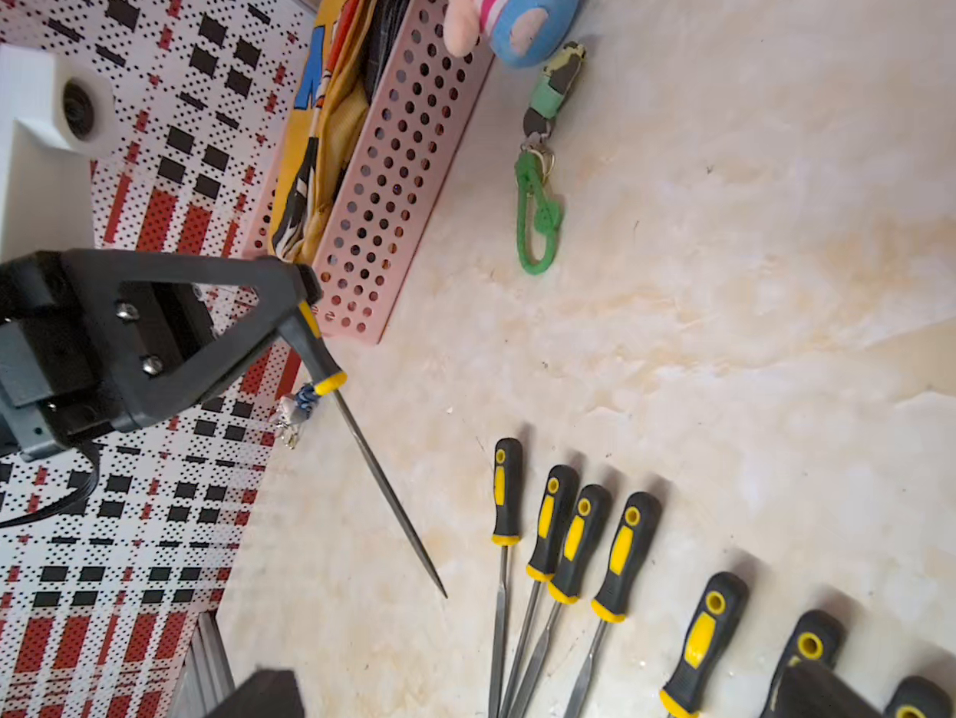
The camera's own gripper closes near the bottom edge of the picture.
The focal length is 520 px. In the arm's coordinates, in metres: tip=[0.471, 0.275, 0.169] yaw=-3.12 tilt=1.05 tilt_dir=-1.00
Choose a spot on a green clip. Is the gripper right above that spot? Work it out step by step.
Green clip: at (529, 163)
Going straight down, the gripper lands at: (788, 670)
Offset right in the image ≈ -0.121 m
Offset up in the image ≈ 0.301 m
Image right, in the arm's axes = (cos(yaw), sin(yaw)) = (cos(-3.12), sin(-3.12)) = (-1.000, -0.022)
Image up, in the arm's axes = (-sin(yaw), cos(yaw)) = (0.022, -1.000)
Move = offset right * image right + offset up * image up = -0.121 * (-1.000, -0.022) + 0.301 * (0.022, -1.000) = (0.128, -0.298) m
New position = tip + move = (0.471, 0.275) + (0.128, -0.298) = (0.599, -0.023) m
Length of the move = sqrt(0.128^2 + (-0.298)^2) = 0.324 m
Lined up (within 0.02 m)? 0.324 >= 0.02, so no
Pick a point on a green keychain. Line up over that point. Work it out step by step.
Green keychain: at (559, 73)
Going straight down, the gripper lands at: (788, 670)
Offset right in the image ≈ -0.082 m
Offset up in the image ≈ 0.337 m
Image right, in the arm's axes = (cos(yaw), sin(yaw)) = (cos(-3.12), sin(-3.12)) = (-1.000, -0.022)
Image up, in the arm's axes = (-sin(yaw), cos(yaw)) = (0.022, -1.000)
Move = offset right * image right + offset up * image up = -0.082 * (-1.000, -0.022) + 0.337 * (0.022, -1.000) = (0.089, -0.335) m
New position = tip + move = (0.471, 0.275) + (0.089, -0.335) = (0.560, -0.060) m
Length of the move = sqrt(0.089^2 + (-0.335)^2) = 0.347 m
Lined up before the move (within 0.02 m)? 0.347 >= 0.02, so no
